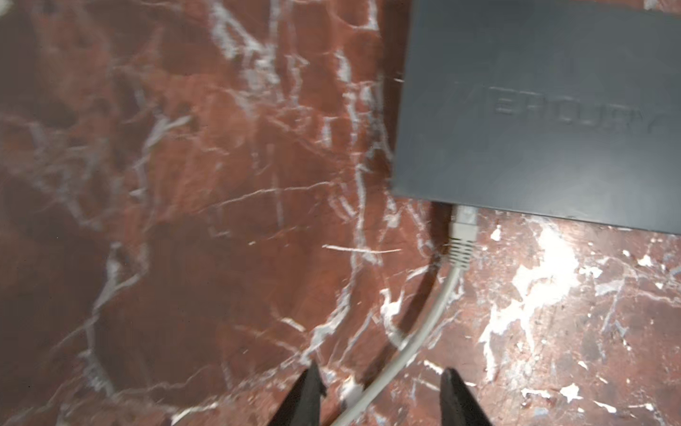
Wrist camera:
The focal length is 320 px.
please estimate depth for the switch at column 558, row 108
14.5 centimeters
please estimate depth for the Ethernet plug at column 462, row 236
15.9 centimeters
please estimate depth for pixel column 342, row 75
18.1 centimeters
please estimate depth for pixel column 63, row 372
20.4 centimeters
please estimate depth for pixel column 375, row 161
18.0 centimeters
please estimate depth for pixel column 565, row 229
16.8 centimeters
